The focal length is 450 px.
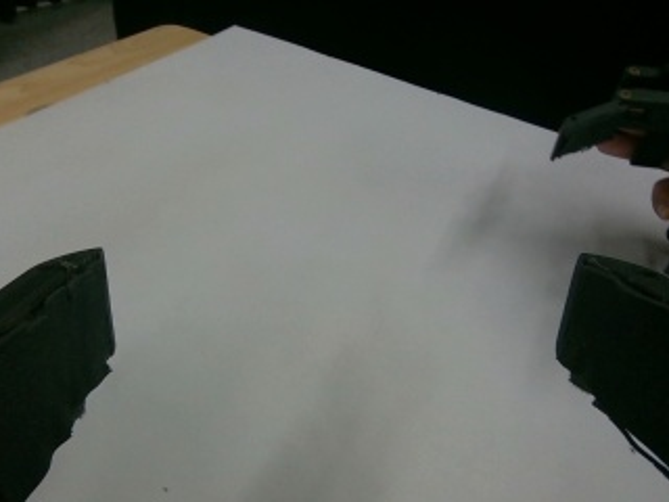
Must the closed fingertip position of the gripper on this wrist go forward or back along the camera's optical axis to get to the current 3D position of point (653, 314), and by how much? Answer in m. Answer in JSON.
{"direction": "back", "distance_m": 0.039}

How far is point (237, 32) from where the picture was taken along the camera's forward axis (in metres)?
0.51

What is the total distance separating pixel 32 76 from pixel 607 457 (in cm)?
51.7

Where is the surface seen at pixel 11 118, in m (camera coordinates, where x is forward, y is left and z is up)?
(0.346, 0.266, 0.110)

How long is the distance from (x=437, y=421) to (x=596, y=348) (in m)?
0.14

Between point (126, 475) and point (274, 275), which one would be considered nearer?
point (126, 475)

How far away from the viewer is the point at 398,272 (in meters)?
0.28

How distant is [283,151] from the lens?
35.1 cm

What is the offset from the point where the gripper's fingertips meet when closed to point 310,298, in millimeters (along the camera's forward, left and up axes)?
(139, 13, -20)

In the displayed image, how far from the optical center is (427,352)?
0.792 ft

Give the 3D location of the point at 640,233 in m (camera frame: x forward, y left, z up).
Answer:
(0.360, -0.227, 0.013)

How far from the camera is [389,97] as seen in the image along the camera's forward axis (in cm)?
45.4

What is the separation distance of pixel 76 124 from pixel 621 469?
395mm

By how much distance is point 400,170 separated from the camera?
36.3 centimetres

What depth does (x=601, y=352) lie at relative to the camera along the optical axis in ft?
0.27

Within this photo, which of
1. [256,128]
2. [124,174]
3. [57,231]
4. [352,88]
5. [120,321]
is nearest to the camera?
[120,321]

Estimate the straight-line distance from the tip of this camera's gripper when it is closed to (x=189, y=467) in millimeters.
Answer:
117

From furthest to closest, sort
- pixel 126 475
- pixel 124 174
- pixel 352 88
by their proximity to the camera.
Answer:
pixel 352 88 > pixel 124 174 > pixel 126 475

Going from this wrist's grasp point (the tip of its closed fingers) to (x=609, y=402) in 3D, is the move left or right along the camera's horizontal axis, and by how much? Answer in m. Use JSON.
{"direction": "right", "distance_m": 0.047}

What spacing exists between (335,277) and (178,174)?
0.13m

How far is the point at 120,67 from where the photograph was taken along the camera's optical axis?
436mm

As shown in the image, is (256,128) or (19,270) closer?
(19,270)

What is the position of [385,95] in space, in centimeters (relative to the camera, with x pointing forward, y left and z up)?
(45.5, -5.0, 15.5)

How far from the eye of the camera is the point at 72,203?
10.45 inches

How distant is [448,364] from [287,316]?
0.09 m

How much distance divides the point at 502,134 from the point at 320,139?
0.584 feet

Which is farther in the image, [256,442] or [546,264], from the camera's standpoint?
[546,264]
